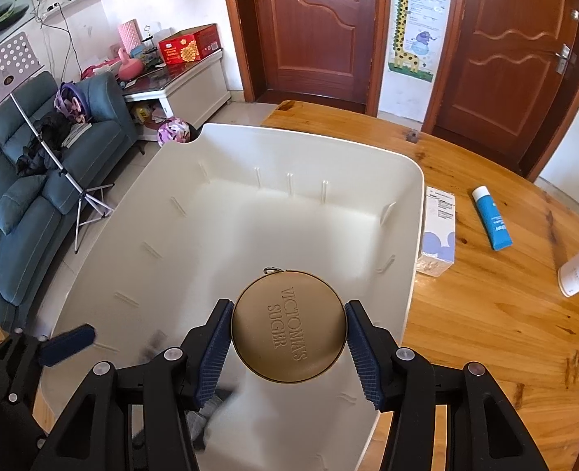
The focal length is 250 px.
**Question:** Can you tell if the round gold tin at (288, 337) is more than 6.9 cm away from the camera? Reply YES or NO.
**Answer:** YES

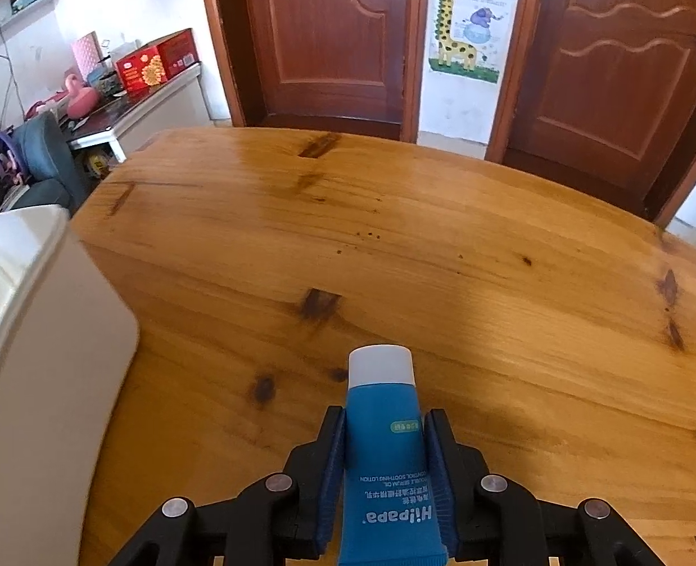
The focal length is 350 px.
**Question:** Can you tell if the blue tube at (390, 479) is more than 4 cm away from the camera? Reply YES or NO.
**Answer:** YES

